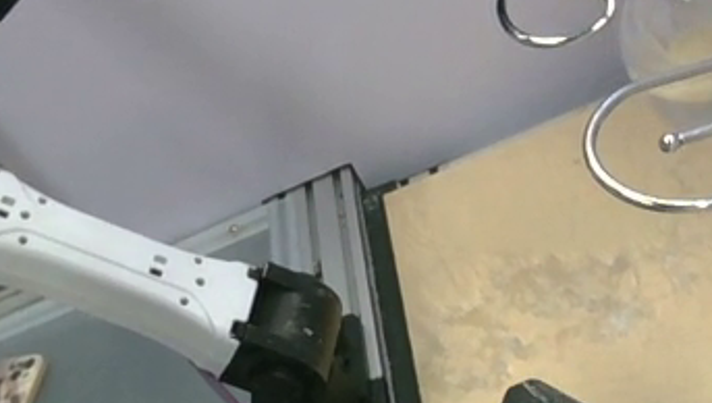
**Depth comparison between point <349, 343> and point <52, 304>: which is farther?**
point <52, 304>

**Point <32, 160> — depth?**
0.86 m

**How much greater is the camera distance to point <407, 92> than to point <378, 343>?**
0.12 m

**Tell me how far it is between point <28, 366> and point <407, 92>.**
0.46 m

